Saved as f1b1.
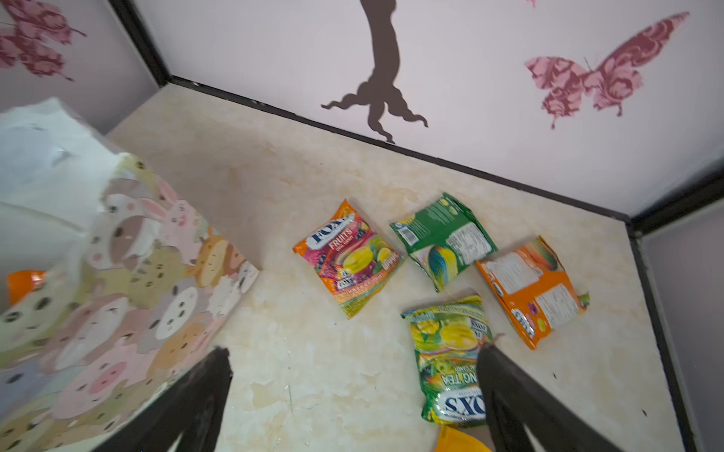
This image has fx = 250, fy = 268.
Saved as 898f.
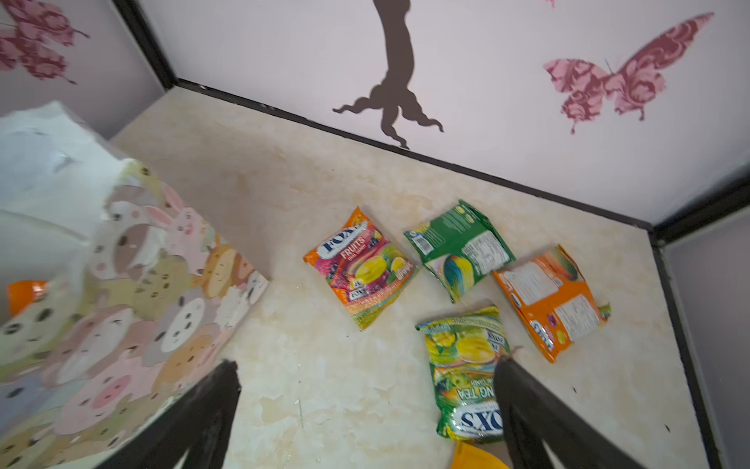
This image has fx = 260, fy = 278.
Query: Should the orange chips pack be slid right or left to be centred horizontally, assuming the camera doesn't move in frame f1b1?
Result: Left.
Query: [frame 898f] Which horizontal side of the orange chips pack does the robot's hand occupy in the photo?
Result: Left.
